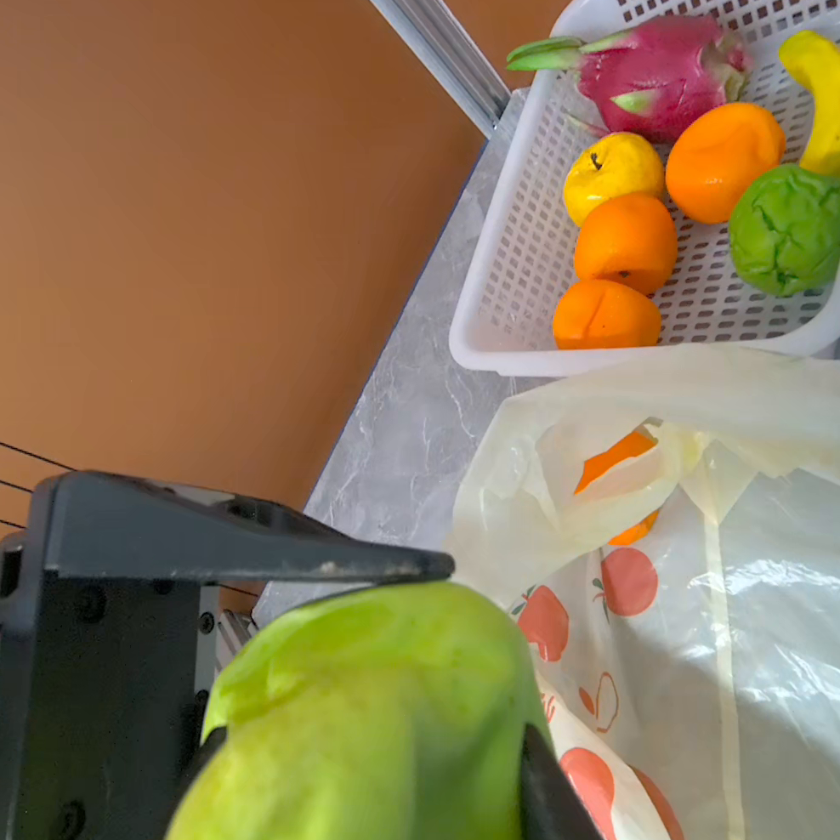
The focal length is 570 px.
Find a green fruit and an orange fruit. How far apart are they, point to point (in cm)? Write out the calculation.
Green fruit: pixel (791, 216), depth: about 33.8 cm
Orange fruit: pixel (604, 315), depth: about 41.0 cm
Offset across the image: about 9.2 cm
Depth offset = 41.0 - 33.8 = 7.2 cm
Straight-line distance = sqrt(offset across the image^2 + depth offset^2) = sqrt(9.2^2 + 7.2^2) = 11.7 cm
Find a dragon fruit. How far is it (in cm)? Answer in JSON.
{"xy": [661, 70], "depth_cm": 44.1}
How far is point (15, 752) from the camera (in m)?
0.119
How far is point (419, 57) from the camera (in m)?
0.712
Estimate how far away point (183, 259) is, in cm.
63.1
